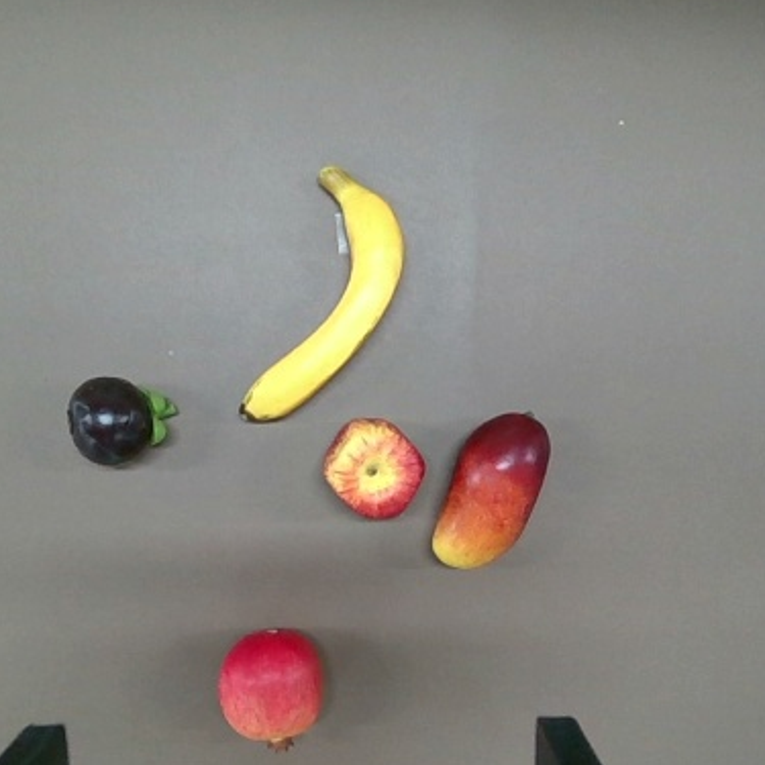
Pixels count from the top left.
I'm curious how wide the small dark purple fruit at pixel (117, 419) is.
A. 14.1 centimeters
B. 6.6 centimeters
B. 6.6 centimeters
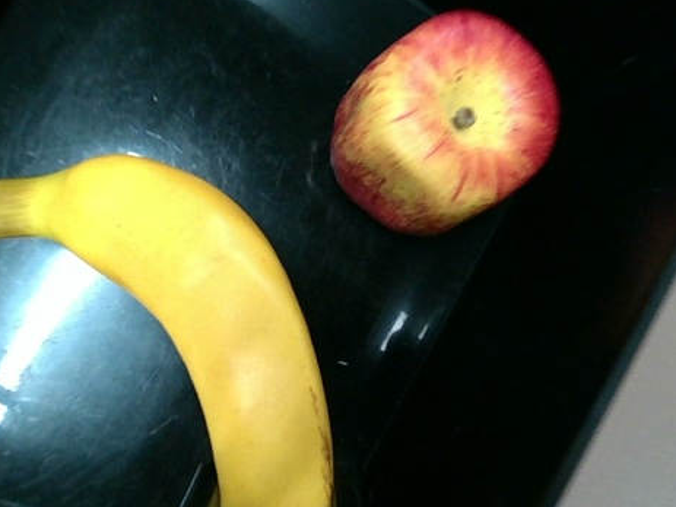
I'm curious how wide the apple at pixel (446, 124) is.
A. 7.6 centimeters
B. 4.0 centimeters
A. 7.6 centimeters
